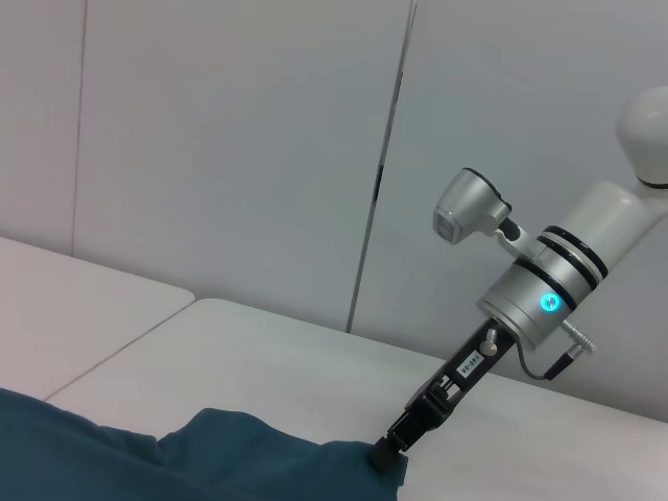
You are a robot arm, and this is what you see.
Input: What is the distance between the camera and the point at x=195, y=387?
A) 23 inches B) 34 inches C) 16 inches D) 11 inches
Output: A) 23 inches
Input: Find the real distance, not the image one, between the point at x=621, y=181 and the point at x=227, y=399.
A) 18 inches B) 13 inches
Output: A) 18 inches
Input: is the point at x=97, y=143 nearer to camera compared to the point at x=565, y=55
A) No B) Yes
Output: A) No
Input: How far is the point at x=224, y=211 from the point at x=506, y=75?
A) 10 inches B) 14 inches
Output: B) 14 inches
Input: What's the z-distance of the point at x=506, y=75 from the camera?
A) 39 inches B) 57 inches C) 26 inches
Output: C) 26 inches
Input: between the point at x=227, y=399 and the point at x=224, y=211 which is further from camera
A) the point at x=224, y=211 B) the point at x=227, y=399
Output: A) the point at x=224, y=211
